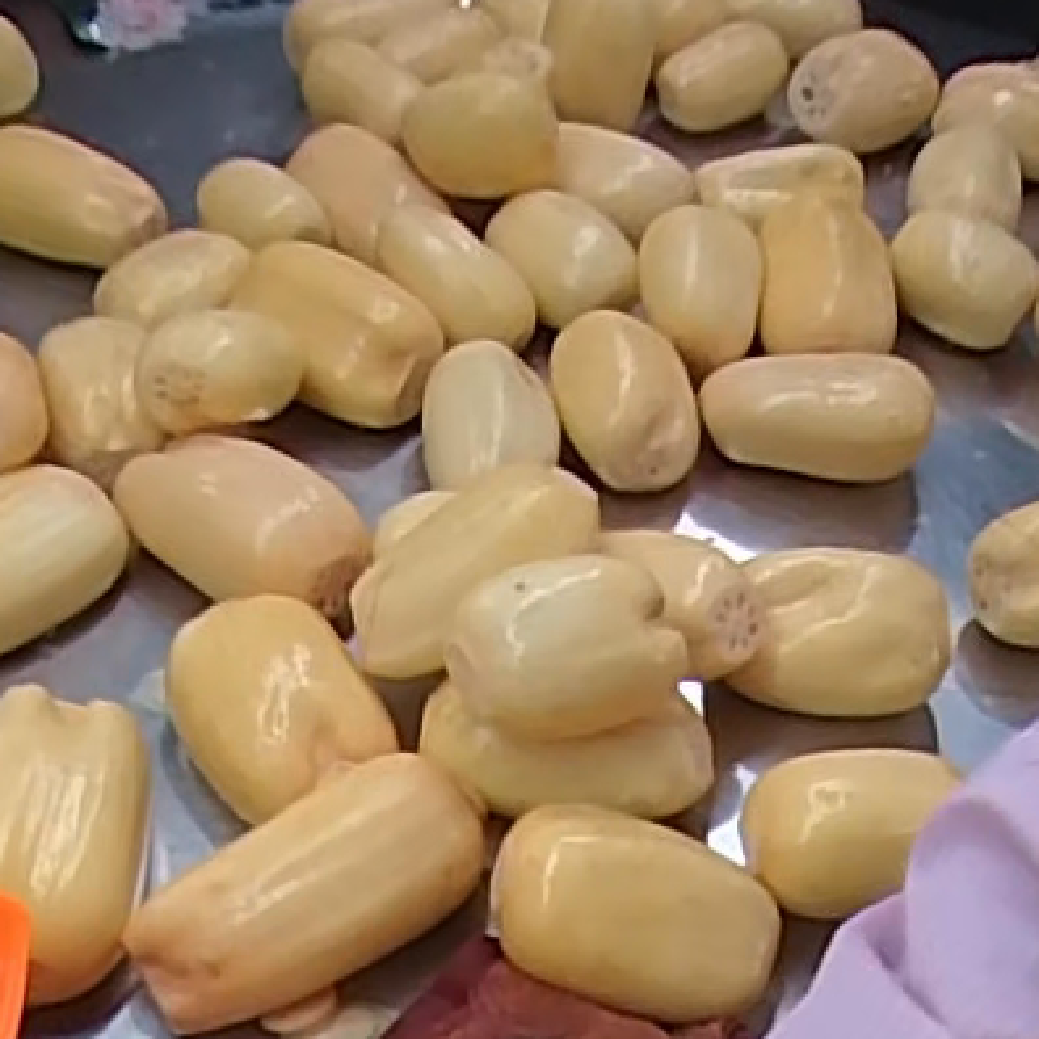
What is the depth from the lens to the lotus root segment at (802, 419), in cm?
85.4
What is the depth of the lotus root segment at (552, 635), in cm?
65.1
